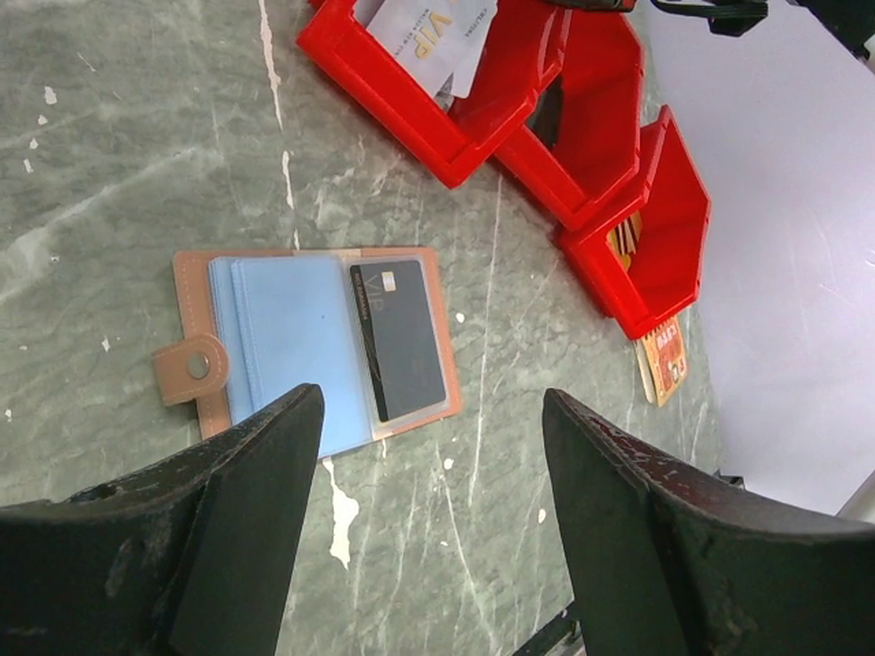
The black VIP card seen at 387,287 sideways from the fingers: how far?
(a) left 3.0 cm
(b) right 3.0 cm
a

From the jaws, how far left or right is the white credit card seen at 429,34?
left 0.8 cm

How far forward until the jaws are level with the black VIP card seen at 387,287?
(a) 13.0 cm
(b) 84.1 cm
(c) 45.1 cm
(d) 24.2 cm
a

